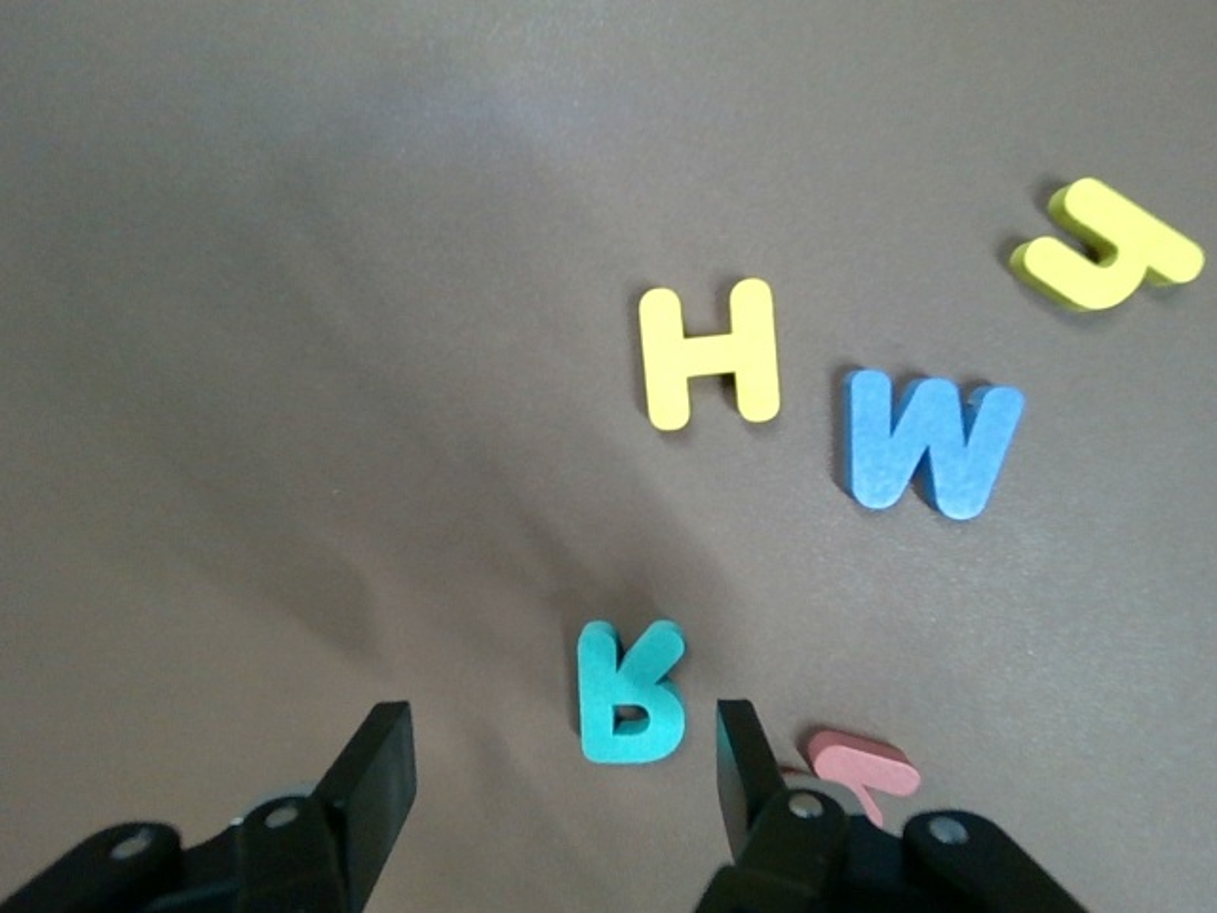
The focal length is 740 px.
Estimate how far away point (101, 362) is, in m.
0.18
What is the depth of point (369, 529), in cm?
18.2
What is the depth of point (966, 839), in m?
0.10
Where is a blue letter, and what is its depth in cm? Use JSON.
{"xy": [961, 446], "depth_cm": 16.5}
